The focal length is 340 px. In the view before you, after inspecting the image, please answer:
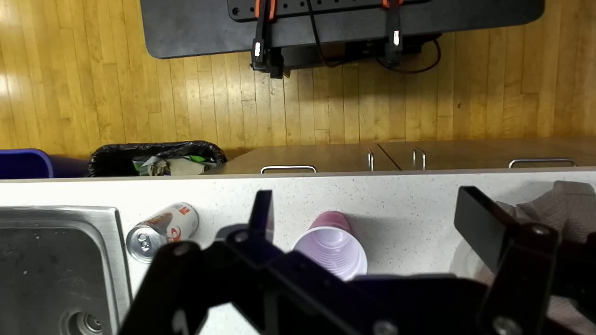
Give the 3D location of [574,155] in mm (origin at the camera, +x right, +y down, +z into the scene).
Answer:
(608, -18, 756)

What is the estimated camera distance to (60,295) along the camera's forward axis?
59.6 centimetres

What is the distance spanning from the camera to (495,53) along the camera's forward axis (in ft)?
3.98

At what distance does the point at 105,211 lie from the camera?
1.809 feet

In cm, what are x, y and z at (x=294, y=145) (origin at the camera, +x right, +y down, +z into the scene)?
(-2.5, -7.4, 137.7)

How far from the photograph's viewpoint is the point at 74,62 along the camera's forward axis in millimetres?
1441

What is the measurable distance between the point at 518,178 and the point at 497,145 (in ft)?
2.10

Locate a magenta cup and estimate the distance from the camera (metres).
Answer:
(331, 251), 0.495 metres

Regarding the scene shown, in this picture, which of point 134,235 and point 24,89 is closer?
point 134,235

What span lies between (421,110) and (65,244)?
3.791ft

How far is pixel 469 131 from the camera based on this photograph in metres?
1.27

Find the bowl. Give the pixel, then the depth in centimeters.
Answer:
(463, 260), 41.9 centimeters

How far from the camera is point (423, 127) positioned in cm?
129.0

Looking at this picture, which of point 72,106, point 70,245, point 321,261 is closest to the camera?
point 321,261

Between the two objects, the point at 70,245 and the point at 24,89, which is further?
the point at 24,89

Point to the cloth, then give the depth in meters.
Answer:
(570, 210), 0.381 meters

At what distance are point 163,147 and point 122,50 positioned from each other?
0.71 metres

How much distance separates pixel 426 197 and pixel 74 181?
553 millimetres

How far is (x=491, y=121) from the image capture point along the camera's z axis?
125.1cm

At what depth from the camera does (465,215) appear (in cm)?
15.1
